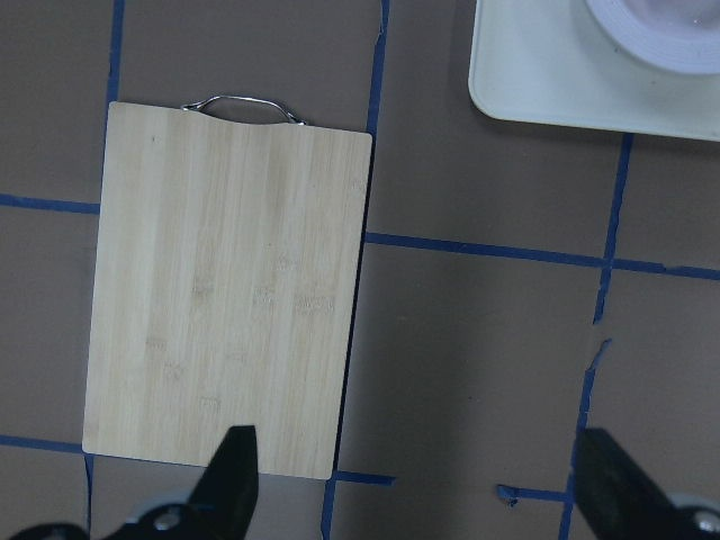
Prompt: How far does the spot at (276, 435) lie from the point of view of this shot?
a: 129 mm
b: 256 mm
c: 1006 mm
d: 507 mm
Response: d

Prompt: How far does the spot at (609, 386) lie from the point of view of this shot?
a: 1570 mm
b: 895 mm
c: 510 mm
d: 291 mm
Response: c

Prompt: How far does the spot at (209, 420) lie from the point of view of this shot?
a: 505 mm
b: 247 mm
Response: a

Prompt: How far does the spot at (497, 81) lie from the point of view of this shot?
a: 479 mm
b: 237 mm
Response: a

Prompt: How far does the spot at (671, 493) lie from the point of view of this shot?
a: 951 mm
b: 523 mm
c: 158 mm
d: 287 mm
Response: b

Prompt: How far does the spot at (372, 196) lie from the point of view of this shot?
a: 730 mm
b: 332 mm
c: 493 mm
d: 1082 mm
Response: c

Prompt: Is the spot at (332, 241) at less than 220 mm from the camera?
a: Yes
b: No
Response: b

